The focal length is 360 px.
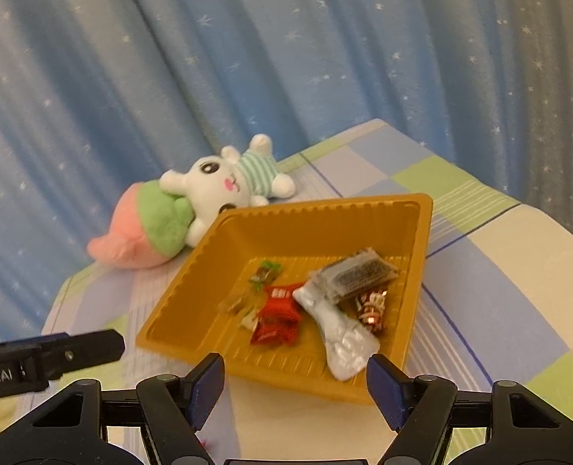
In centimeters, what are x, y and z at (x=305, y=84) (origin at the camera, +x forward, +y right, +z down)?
(70.8, 3.8, -30.7)

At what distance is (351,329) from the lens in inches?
11.97

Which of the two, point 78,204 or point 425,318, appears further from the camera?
point 78,204

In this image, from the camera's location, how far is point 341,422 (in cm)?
26.9

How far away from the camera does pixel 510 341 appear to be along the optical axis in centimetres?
25.5

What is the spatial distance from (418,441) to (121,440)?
0.391 metres

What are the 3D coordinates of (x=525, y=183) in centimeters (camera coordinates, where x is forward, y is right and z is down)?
(107.5, 83.5, -19.7)

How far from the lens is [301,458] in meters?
0.256

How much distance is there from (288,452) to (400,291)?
0.620ft

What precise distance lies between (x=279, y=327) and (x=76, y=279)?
0.608m

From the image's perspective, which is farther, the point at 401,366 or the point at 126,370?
the point at 126,370

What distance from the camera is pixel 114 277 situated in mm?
643

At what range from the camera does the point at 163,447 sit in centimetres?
5.8

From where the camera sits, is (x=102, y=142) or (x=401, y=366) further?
(x=102, y=142)

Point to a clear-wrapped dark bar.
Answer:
[357,274]

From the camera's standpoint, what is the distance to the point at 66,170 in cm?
68.6

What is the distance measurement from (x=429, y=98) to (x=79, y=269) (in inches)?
38.07

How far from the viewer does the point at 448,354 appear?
275mm

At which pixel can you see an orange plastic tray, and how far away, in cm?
(418, 249), 29.3 cm

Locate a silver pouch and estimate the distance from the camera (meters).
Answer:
[338,329], 0.316 meters
